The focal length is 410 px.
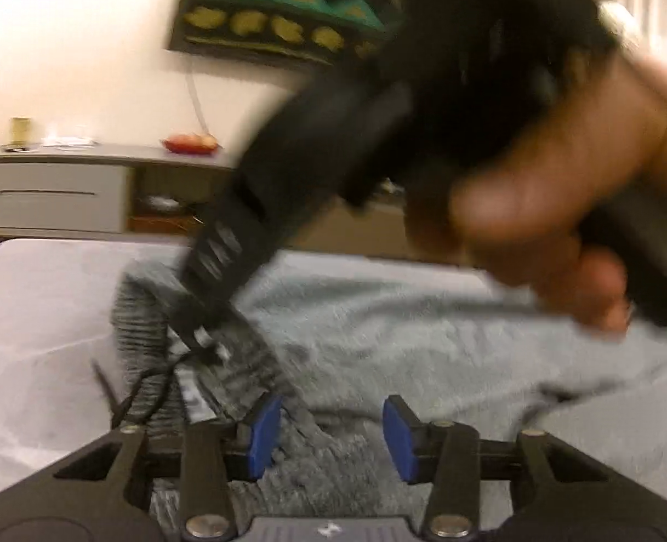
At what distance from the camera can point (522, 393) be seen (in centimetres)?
29.5

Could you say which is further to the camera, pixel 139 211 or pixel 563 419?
pixel 139 211

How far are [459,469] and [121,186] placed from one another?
4.570ft

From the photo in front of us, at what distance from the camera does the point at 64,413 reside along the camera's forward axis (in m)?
0.174

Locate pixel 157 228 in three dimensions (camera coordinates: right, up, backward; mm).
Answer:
(-608, 158, -1335)

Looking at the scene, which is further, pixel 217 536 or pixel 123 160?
pixel 123 160

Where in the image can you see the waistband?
(253, 377)

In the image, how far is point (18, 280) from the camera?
286 mm

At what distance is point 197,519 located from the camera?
57mm

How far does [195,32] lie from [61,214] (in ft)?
2.692

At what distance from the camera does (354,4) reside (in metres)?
1.418

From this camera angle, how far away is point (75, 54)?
125.0cm

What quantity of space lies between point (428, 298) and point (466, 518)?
15.29 inches

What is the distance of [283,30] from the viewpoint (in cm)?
139.7

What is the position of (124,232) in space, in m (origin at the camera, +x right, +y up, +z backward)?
(-0.709, 0.146, -1.277)

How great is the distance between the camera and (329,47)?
4.836 feet

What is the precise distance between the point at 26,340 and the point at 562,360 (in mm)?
475

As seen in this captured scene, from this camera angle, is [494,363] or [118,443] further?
[494,363]
